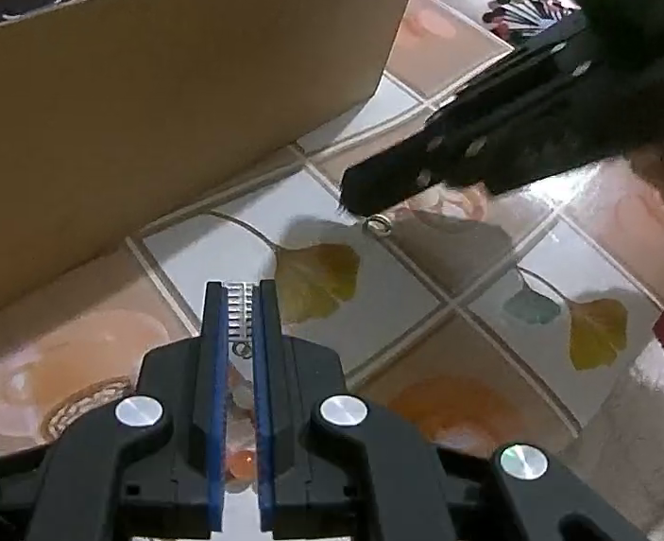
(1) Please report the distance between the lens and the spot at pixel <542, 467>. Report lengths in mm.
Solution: 73 mm
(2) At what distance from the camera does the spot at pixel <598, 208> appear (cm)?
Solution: 29.6 cm
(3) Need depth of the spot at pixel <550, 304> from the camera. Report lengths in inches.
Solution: 10.0 in
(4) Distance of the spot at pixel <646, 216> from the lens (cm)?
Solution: 29.8 cm
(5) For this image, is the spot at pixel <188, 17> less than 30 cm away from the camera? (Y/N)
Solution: Y
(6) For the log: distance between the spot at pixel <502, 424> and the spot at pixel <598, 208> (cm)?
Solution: 14.8 cm
